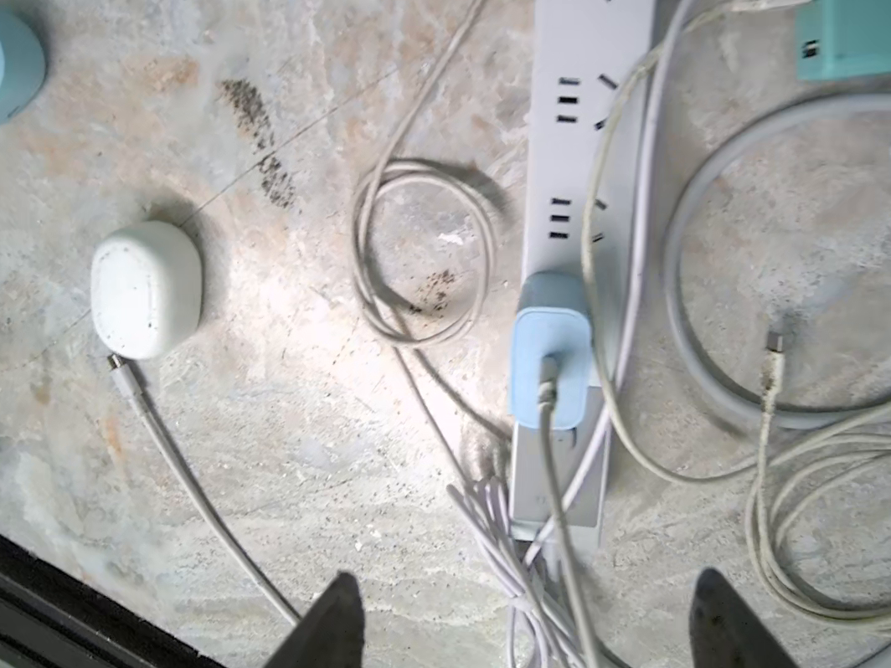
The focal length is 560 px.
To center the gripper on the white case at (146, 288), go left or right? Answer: left
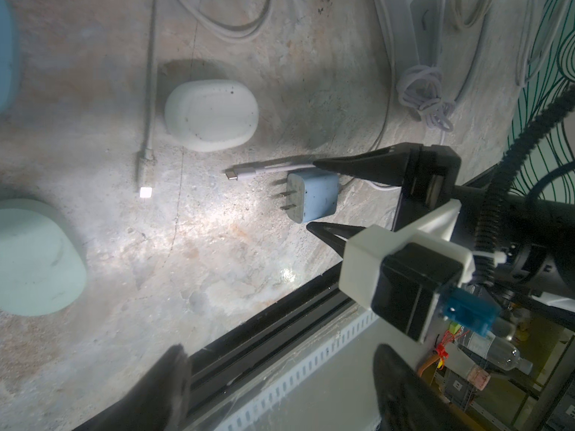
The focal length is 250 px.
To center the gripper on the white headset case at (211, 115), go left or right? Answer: left
